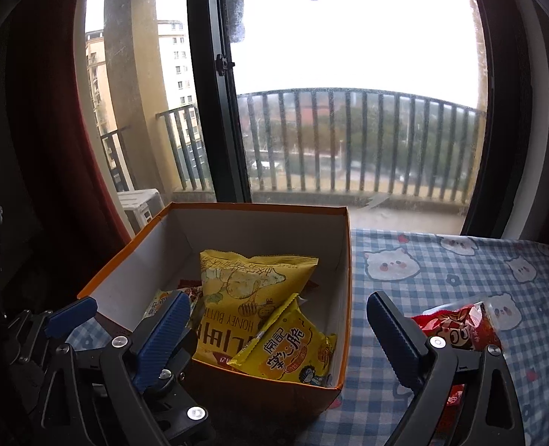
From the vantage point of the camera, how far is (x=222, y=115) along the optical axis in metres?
0.528

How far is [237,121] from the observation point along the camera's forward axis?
23.09 inches

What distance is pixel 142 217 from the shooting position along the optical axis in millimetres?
1366

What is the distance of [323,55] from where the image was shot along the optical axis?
445mm

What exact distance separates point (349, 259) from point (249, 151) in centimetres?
51.7

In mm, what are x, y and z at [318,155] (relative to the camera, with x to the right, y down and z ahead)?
(121, -187, 604)

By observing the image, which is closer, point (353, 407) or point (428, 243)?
point (353, 407)

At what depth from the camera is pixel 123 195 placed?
1559 millimetres

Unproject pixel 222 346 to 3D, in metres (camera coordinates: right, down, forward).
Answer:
(-0.050, 0.118, 0.195)

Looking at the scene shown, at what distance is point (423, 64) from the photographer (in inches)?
14.79

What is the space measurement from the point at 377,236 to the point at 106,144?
2.620m

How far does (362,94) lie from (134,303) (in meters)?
0.641

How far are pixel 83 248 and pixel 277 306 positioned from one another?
2.508 ft

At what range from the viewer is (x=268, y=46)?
46.1cm

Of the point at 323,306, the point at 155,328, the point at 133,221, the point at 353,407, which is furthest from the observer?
the point at 133,221

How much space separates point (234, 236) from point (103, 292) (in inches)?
8.75

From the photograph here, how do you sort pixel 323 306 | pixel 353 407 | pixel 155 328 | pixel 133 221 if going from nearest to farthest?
pixel 155 328, pixel 353 407, pixel 323 306, pixel 133 221

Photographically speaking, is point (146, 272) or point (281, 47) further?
point (281, 47)

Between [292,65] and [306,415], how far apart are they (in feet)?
2.203

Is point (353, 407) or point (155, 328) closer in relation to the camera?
point (155, 328)

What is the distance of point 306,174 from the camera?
64.5cm

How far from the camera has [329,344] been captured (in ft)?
0.692

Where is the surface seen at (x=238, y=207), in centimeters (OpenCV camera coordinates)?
(-5.3, -2.3, 34.0)
